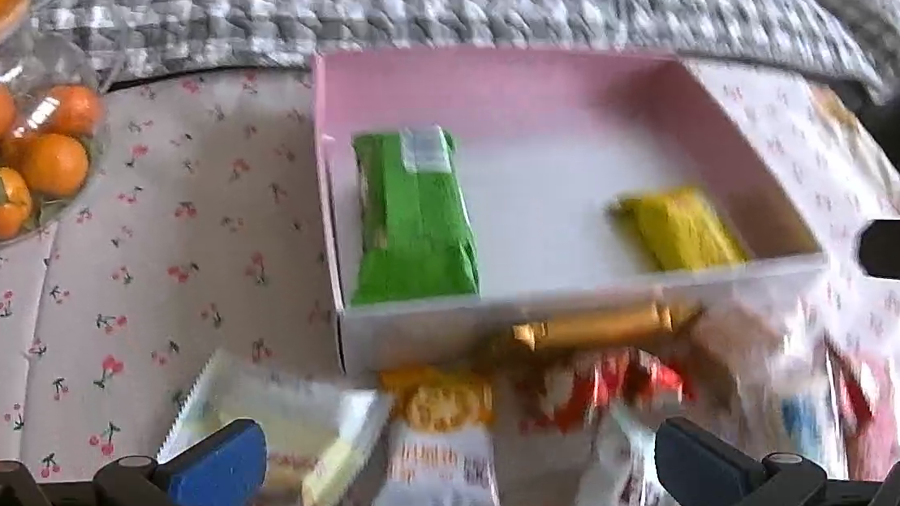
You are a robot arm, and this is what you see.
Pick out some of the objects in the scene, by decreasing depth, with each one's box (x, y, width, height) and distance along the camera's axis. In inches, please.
1. pink storage box: [313, 47, 514, 327]; 14.8 in
2. yellow snack packet: [614, 187, 134, 84]; 12.0 in
3. orange fruit: [45, 84, 58, 51]; 11.8 in
4. orange fruit: [20, 133, 69, 65]; 11.4 in
5. green snack packet: [352, 126, 127, 179]; 10.0 in
6. red candy wrapper: [519, 348, 167, 85]; 9.2 in

